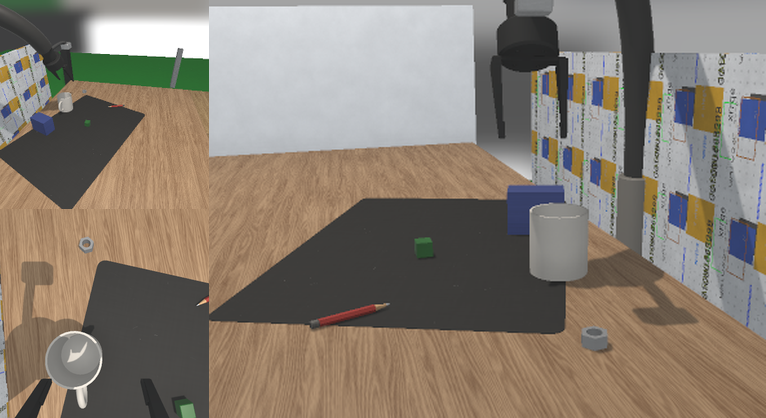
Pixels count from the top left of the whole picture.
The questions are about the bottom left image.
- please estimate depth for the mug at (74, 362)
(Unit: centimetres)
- About 31.7 centimetres from the camera.
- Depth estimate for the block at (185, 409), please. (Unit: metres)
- That's 0.289 metres.
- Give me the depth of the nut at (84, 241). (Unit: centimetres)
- Roughly 34.8 centimetres from the viewpoint.
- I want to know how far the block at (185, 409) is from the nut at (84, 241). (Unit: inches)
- approx 14.0 inches
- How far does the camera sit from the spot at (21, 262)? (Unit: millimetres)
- Estimated at 347 millimetres.
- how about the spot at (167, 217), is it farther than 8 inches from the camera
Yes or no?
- yes
